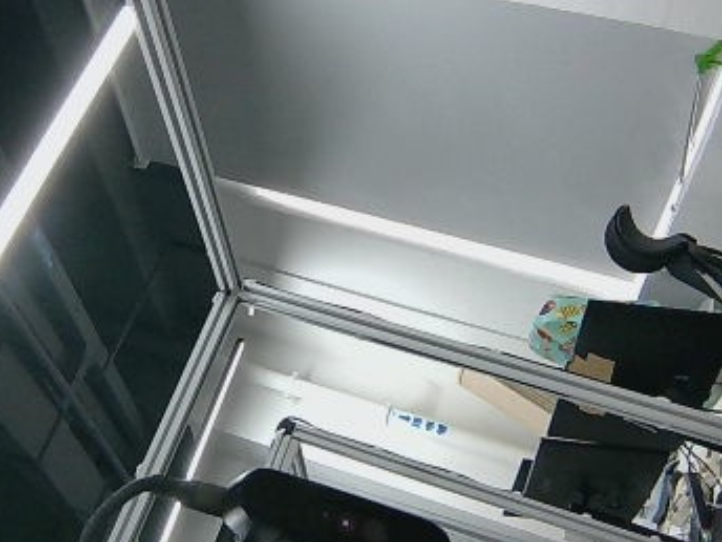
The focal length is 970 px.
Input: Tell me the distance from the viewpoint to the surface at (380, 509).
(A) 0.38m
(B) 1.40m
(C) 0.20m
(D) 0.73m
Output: (A)
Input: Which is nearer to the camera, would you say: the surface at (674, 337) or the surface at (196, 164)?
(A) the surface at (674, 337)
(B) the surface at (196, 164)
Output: (B)
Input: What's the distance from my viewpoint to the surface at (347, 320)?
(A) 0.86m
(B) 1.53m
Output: (B)
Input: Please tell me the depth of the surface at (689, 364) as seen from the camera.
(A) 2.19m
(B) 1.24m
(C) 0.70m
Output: (A)
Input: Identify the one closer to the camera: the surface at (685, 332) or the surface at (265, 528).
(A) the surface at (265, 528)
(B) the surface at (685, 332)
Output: (A)
